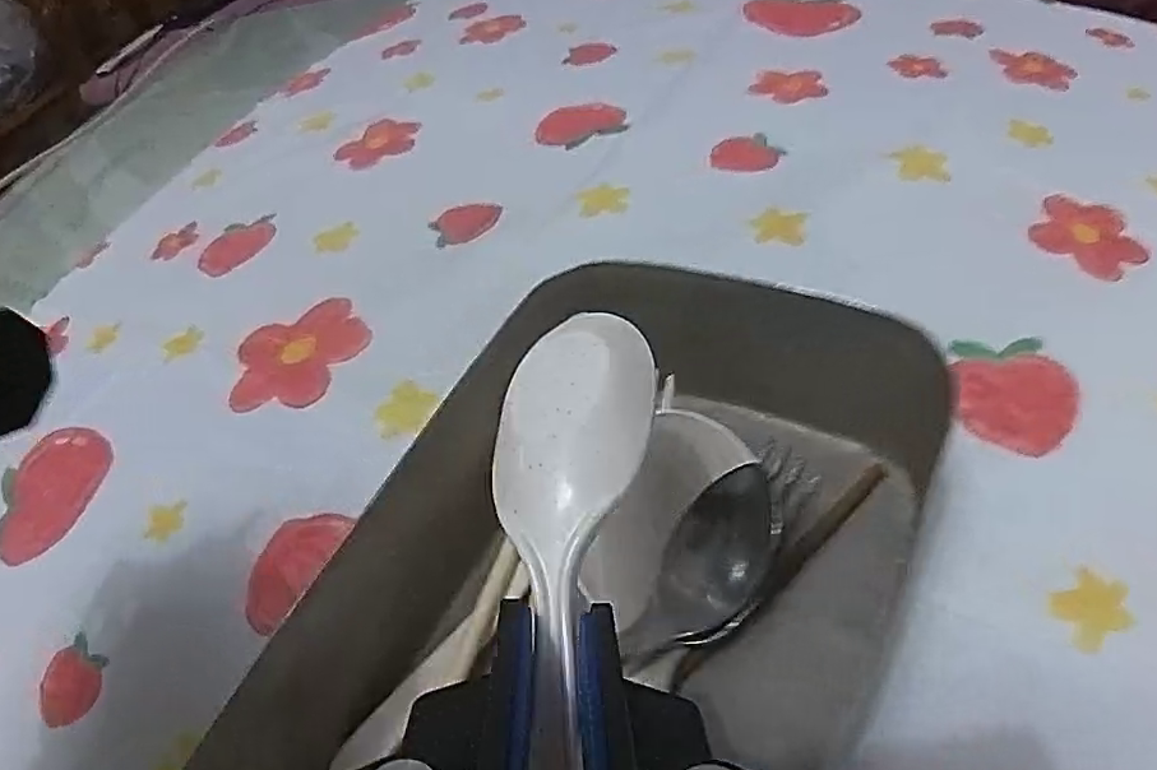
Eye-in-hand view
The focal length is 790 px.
Q1. The metal spoon at (725, 539) is how far from the camera? Round it.
A1. Approx. 19 centimetres.

Q2. Okay, and how long is the metal spoon at (725, 539)? Round it.
A2. Approx. 5 centimetres.

Q3. Verify: width of the metal spoon at (725, 539) > 4 centimetres?
A3. No.

Q4. What is the distance between the camera and the white plastic spoon at (583, 389)? Round it.
A4. Approx. 14 centimetres.

